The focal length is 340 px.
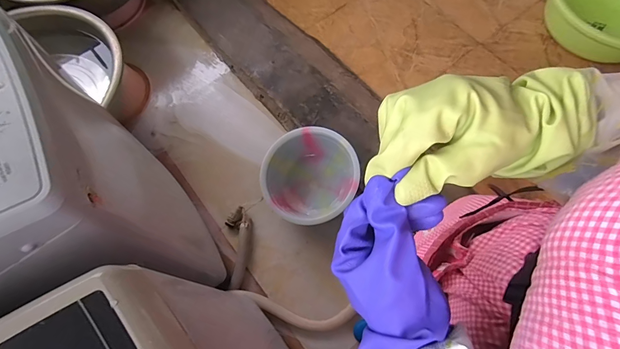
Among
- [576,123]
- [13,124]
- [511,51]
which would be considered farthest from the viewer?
[511,51]

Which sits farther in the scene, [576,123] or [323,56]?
[323,56]

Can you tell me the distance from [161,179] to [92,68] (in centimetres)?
62.1

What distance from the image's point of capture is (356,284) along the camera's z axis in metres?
0.249

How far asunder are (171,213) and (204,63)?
801mm

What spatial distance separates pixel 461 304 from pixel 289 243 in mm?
909

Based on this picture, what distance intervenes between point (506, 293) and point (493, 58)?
1522mm

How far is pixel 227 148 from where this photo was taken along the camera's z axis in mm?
1395

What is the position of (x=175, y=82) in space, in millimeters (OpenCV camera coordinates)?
(-598, -411, 1518)

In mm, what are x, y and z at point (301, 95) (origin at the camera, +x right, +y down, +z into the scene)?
(-36, -328, 1409)

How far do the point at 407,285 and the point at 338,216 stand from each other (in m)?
0.930

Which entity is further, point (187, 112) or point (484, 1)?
point (484, 1)

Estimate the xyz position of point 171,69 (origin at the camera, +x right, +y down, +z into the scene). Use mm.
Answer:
(-630, -476, 1552)

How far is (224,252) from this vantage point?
1.219 m

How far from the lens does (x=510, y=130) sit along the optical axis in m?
0.234

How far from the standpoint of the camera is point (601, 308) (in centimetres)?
16.3

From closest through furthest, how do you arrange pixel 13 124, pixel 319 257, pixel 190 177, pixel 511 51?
pixel 13 124 < pixel 319 257 < pixel 190 177 < pixel 511 51

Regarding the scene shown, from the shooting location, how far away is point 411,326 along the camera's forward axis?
237 mm

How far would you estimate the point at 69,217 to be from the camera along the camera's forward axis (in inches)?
17.24

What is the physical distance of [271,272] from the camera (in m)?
1.176

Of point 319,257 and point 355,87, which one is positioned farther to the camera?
point 355,87

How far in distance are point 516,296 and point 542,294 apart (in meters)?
0.099

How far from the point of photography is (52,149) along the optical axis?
449 millimetres
